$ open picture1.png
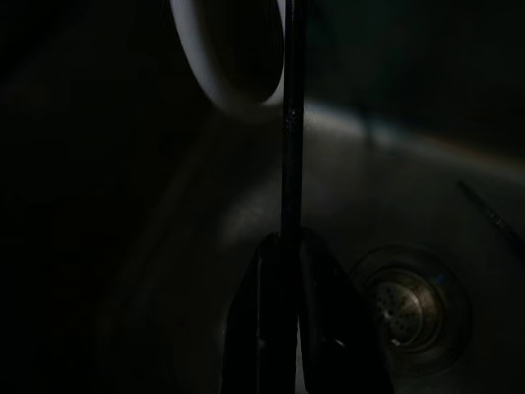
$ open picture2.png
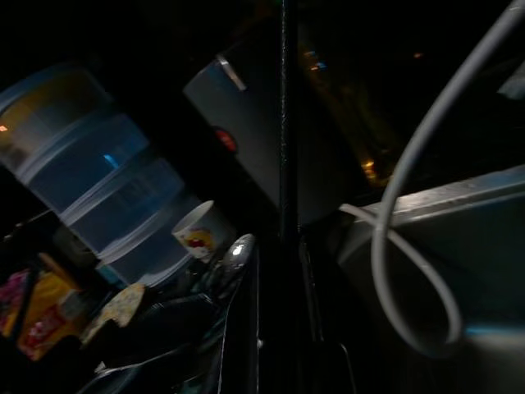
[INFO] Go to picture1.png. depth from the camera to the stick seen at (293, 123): 94 millimeters.
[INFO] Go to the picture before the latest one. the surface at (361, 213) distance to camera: 320 millimeters.
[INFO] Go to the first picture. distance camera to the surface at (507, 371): 259 millimeters.
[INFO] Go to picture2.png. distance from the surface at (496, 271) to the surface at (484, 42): 253 millimeters.
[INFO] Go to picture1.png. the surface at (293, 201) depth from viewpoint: 96 millimeters.
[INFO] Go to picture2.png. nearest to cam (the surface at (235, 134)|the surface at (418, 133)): The surface at (418, 133).
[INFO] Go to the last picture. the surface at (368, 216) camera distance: 405 millimeters.
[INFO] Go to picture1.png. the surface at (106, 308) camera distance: 298 millimeters.
